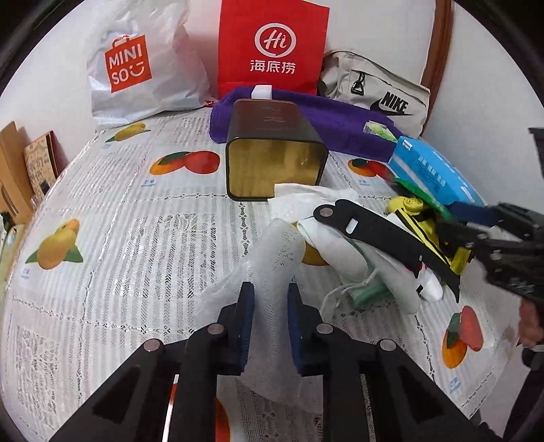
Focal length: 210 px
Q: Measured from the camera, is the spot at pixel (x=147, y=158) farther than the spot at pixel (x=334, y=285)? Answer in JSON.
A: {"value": true}
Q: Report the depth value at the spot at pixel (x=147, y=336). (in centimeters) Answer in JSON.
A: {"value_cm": 10.0}
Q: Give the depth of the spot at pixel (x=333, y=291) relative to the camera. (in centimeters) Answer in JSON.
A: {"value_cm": 13.4}
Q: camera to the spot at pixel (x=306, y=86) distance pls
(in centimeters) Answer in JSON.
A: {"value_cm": 38.0}
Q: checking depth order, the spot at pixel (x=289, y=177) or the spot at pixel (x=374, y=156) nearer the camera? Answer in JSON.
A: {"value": "spot at pixel (x=289, y=177)"}
